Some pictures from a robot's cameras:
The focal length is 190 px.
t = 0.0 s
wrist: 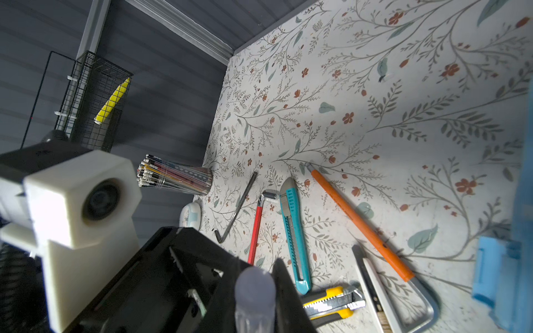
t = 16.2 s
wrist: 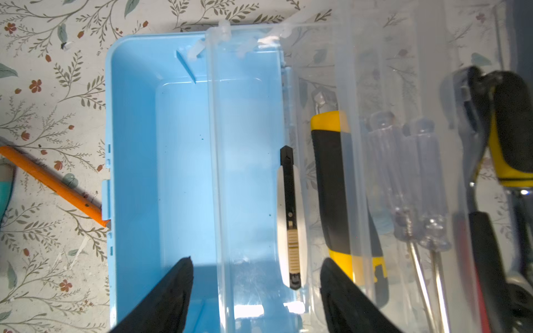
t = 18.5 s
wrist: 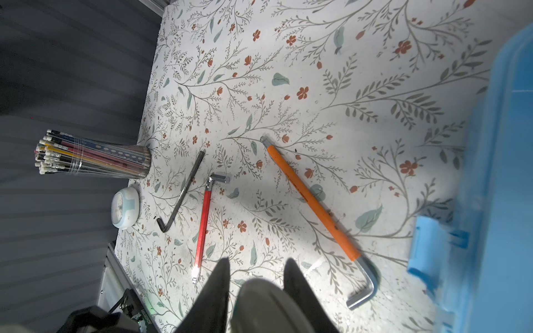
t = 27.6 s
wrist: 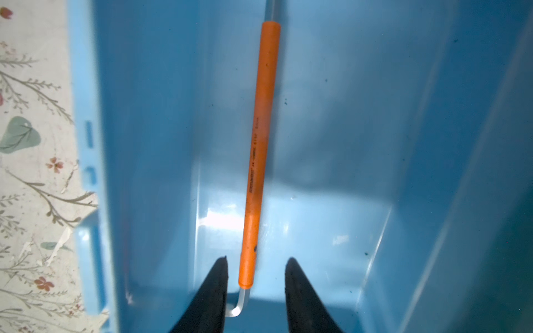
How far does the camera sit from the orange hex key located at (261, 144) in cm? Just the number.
11.1
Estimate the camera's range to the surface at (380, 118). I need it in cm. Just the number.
11.5
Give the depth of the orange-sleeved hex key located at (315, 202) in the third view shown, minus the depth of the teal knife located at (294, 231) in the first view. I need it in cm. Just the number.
-7.3
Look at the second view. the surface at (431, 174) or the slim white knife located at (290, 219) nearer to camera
surface at (431, 174)
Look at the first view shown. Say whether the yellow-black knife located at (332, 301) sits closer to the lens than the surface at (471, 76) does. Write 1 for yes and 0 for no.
0
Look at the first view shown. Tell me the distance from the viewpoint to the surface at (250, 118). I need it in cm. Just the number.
48.4
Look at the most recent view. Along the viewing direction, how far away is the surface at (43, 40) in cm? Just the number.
10.8
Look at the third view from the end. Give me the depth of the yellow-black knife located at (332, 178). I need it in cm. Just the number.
14.1
